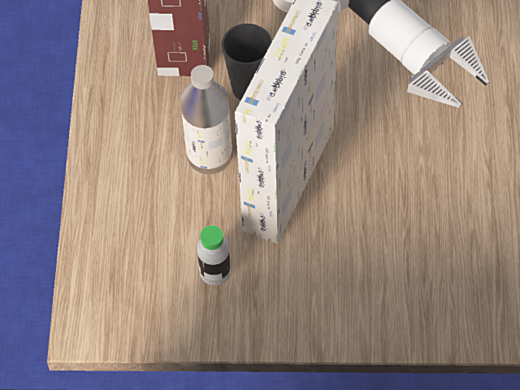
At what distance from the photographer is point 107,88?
2.218 m

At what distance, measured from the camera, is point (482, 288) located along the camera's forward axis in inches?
80.23

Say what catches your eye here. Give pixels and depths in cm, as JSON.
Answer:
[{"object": "bottle", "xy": [214, 256], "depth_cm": 198.3}, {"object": "box", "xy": [287, 117], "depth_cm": 187.0}]

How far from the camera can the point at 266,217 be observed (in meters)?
2.027

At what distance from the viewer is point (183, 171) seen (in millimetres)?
2143

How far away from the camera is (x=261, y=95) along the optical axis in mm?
1846

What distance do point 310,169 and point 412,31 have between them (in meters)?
0.268

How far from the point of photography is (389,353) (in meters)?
1.992

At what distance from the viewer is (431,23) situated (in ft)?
7.434

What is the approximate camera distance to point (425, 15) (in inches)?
89.53

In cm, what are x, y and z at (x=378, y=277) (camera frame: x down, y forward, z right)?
(11.2, 204.9, 16.1)

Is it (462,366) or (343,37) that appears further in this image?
(343,37)

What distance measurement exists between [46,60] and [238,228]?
1.282 m

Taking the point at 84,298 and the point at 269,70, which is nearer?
the point at 269,70

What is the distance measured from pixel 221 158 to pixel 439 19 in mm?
421

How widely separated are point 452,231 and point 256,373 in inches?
34.61

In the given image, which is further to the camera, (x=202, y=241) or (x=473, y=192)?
(x=473, y=192)

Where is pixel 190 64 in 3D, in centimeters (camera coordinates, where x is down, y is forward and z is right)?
(-19.1, 220.0, -10.2)
